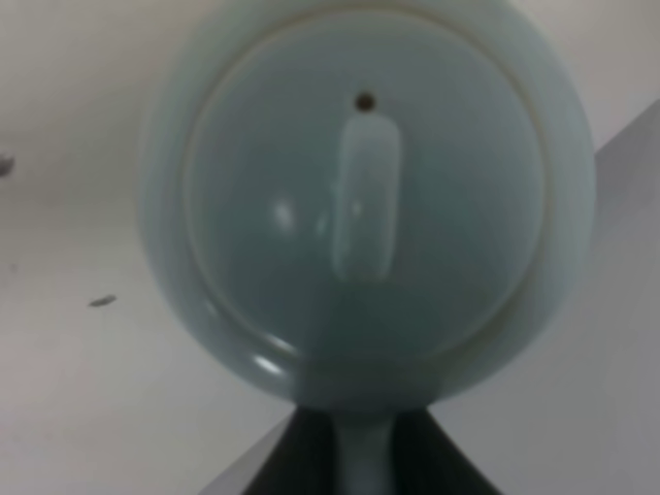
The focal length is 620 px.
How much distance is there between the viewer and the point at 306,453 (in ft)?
0.31

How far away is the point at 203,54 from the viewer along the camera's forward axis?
19.4 cm

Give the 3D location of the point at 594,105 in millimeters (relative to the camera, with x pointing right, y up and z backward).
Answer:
(126, 69, -298)

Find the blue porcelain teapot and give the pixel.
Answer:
[366,206]

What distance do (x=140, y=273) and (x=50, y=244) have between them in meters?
0.04

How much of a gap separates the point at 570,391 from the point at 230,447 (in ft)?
0.89

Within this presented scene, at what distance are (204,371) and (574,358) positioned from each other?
0.718ft

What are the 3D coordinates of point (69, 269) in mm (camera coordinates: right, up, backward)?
(-105, -7, -255)

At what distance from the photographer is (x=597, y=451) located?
14.28 inches

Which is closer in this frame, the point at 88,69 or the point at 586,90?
the point at 88,69

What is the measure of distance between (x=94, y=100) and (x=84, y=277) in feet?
0.31

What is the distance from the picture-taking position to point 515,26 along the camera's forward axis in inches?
9.19

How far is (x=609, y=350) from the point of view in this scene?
358 millimetres

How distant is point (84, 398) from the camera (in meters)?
0.35

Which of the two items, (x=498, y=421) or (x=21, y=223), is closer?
(x=21, y=223)

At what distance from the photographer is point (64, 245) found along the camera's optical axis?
0.797ft

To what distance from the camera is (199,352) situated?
0.35 metres

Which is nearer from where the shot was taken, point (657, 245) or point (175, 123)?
point (175, 123)
